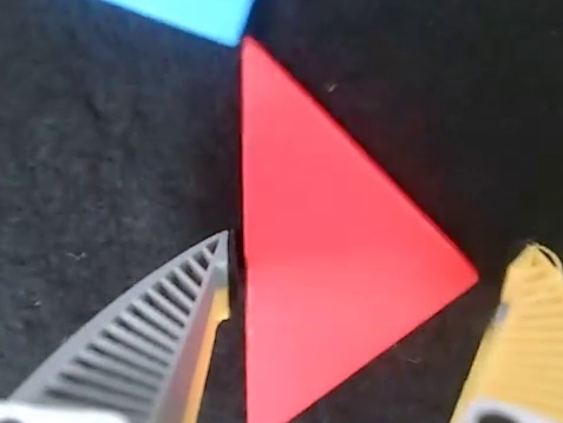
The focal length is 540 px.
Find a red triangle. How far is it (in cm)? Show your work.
Position in the image: (351, 267)
Opposite edges: (244, 241), (445, 237)
Span in the image = sqrt((445 - 244)^2 + (241 - 237)^2) = 201 px
Actual span ≈ 4.1 cm
Depth = focal length * actual span / span in the image = 540 * 4.1 / 201 = 11.0 cm
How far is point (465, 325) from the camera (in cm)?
12.0
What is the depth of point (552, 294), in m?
0.099
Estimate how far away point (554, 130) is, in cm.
10.2
